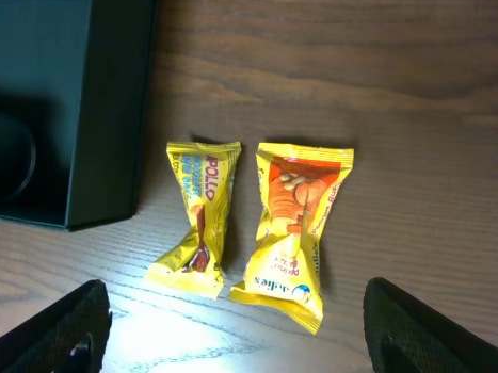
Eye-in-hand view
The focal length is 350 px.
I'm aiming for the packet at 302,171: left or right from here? Right, I think.
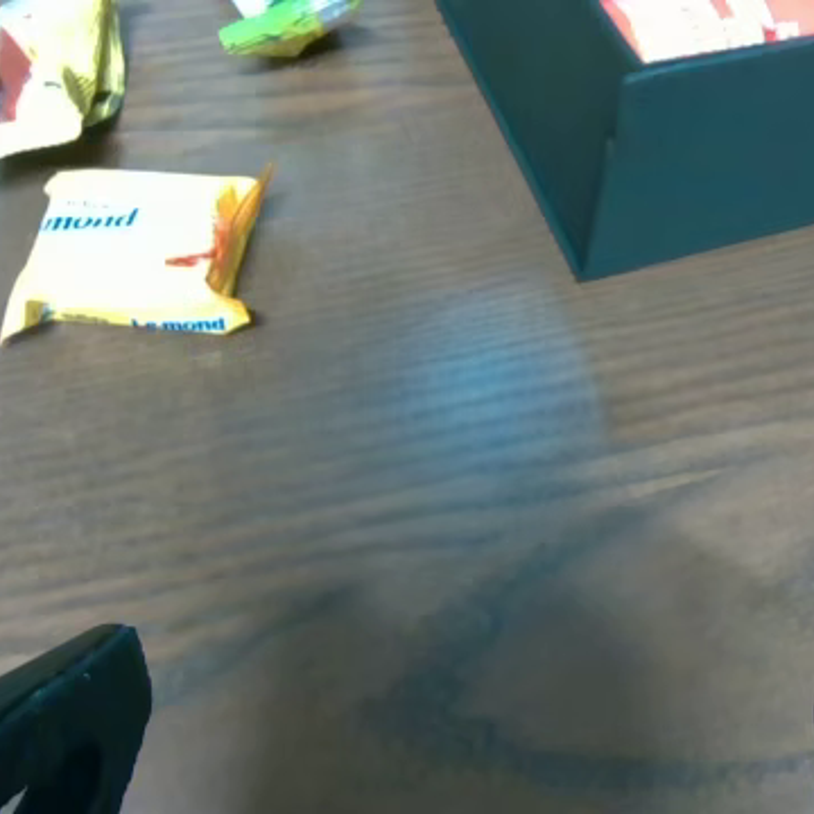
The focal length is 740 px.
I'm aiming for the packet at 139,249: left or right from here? Left, I think.
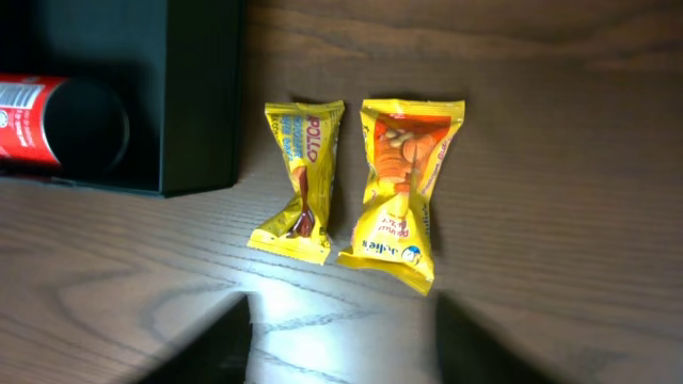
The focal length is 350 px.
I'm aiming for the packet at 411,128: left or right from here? Right, I think.
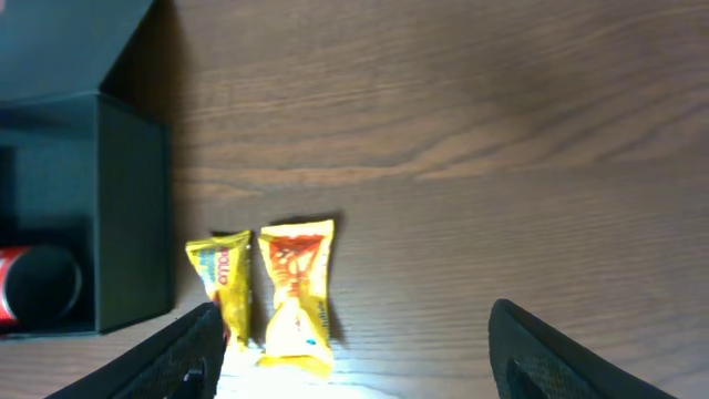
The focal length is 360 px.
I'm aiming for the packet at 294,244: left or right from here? Left, I think.
